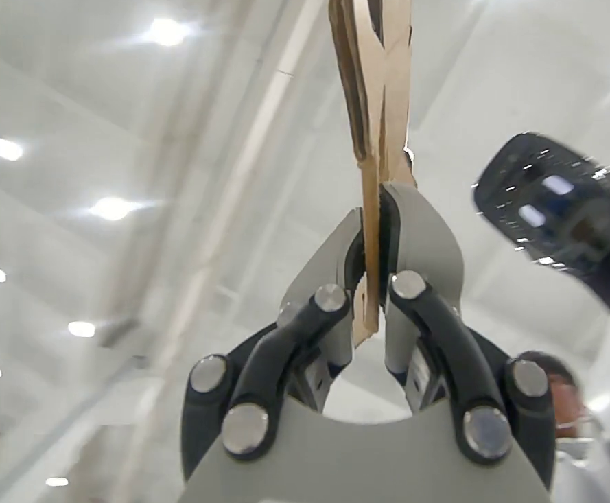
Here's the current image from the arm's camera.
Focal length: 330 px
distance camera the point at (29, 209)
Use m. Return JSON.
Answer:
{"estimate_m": 4.29}
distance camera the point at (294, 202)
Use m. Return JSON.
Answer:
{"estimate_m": 4.55}
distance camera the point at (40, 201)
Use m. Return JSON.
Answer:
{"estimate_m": 4.29}
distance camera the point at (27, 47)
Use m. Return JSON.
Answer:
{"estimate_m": 3.41}
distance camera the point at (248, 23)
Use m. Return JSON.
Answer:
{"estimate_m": 3.66}
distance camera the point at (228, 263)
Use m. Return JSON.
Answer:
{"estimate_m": 5.37}
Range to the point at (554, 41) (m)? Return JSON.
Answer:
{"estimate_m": 2.57}
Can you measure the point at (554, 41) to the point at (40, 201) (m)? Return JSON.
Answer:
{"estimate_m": 5.98}
